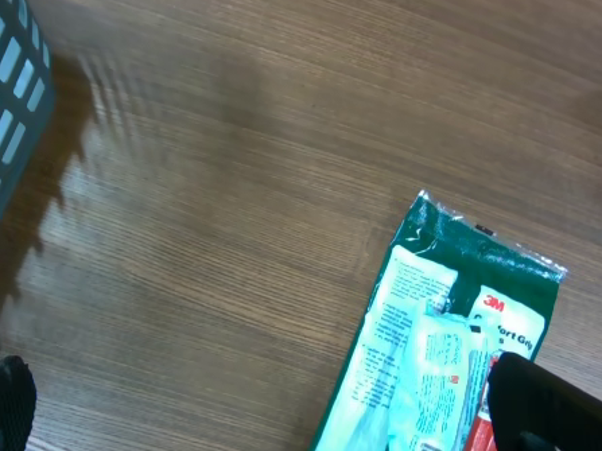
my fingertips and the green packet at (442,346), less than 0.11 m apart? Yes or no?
no

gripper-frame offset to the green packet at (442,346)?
right: 0.117 m, down: 0.124 m and forward: 0.149 m

